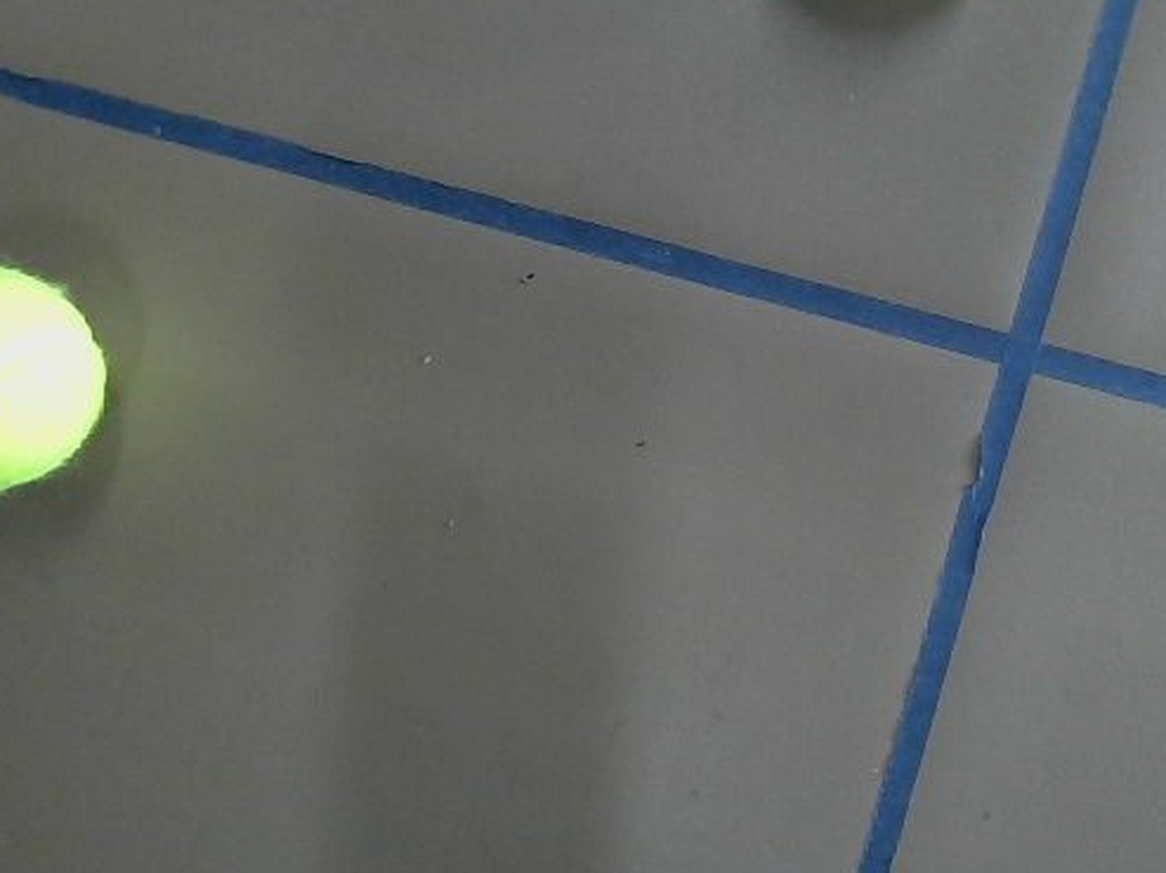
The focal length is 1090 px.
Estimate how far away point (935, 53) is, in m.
0.345
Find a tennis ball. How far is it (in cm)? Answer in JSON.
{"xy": [20, 373], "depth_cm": 30.4}
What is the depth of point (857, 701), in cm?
35.1
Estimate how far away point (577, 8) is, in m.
0.349
